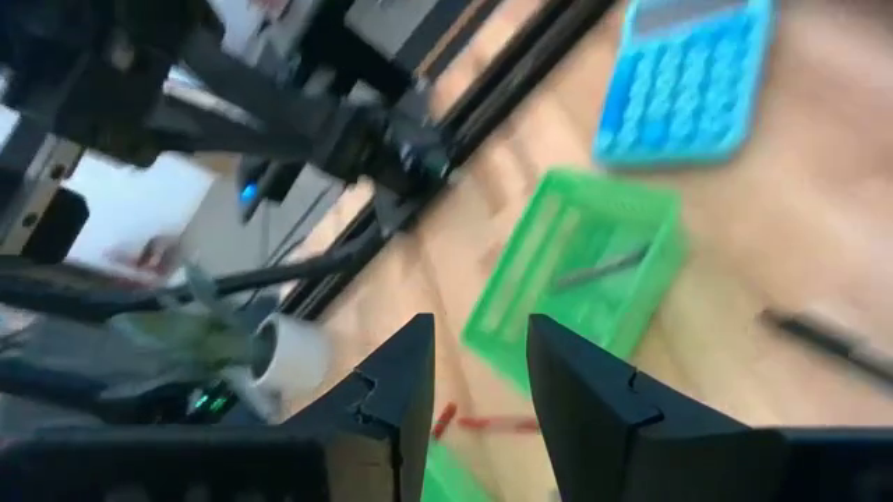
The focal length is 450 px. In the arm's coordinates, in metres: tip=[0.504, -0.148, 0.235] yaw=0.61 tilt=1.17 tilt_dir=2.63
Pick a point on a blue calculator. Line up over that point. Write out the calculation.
Blue calculator: at (680, 102)
Spot straight below the gripper: (765, 461)
Offset right in the picture ≈ 0.041 m (measured parallel to the ground, though from here the point appears left of the landing spot)
Offset up in the picture ≈ 0.224 m
Picture right, in the arm's axes = (cos(yaw), sin(yaw)) = (cos(0.61), sin(0.61)) = (0.820, 0.573)
Picture up, in the arm's axes = (-sin(yaw), cos(yaw)) = (-0.573, 0.820)
Move = offset right * picture right + offset up * picture up = 0.041 * (0.820, 0.573) + 0.224 * (-0.573, 0.820) = (-0.095, 0.207) m
New position = tip + move = (0.504, -0.148) + (-0.095, 0.207) = (0.409, 0.059) m
Length of the move = sqrt((-0.095)^2 + 0.207^2) = 0.228 m
Lined up to begin with (within 0.02 m)? 0.228 >= 0.02, so no
